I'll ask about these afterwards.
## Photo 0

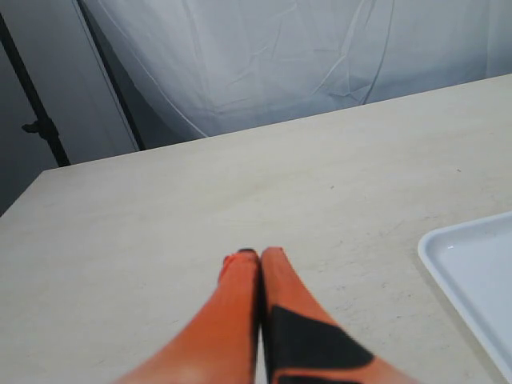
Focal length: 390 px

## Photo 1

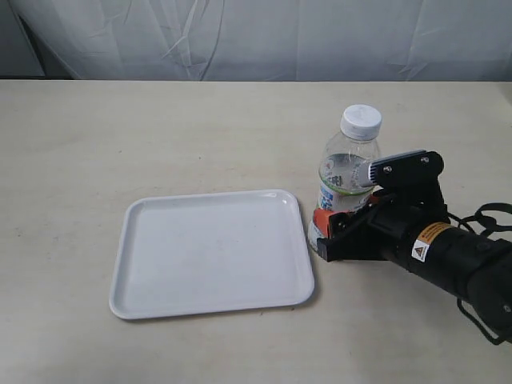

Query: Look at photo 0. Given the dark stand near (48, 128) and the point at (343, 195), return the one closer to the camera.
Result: point at (343, 195)
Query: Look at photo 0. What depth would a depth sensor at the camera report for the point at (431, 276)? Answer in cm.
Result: 35.3
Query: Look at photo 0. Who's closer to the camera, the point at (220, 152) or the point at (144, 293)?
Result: point at (144, 293)
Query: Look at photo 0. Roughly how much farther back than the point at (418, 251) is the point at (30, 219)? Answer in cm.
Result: 21.3
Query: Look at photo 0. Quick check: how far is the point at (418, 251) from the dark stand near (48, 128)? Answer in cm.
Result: 70.1
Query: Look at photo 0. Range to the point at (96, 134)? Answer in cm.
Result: 93.7
